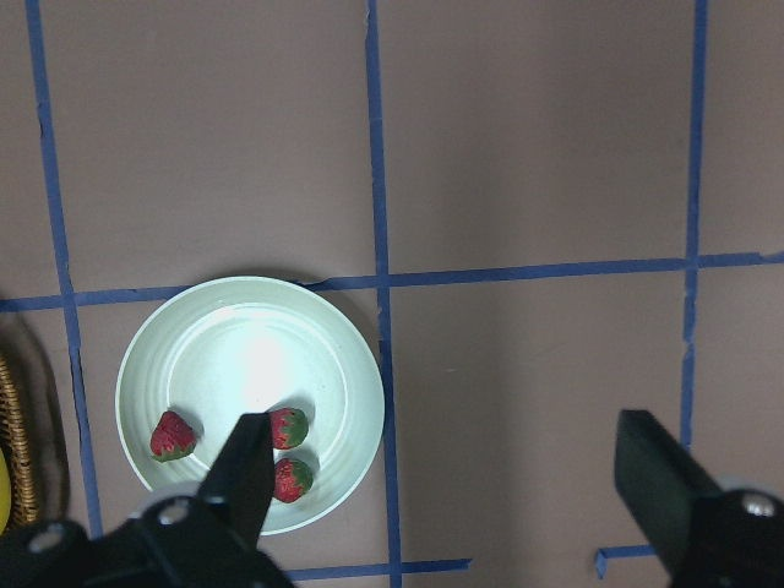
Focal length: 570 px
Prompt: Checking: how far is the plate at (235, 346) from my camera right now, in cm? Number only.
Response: 43.6

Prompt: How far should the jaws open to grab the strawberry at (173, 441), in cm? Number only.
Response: 3.1

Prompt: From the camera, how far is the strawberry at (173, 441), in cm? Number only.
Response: 41.9

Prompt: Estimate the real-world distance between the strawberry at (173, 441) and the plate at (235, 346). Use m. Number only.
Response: 0.082

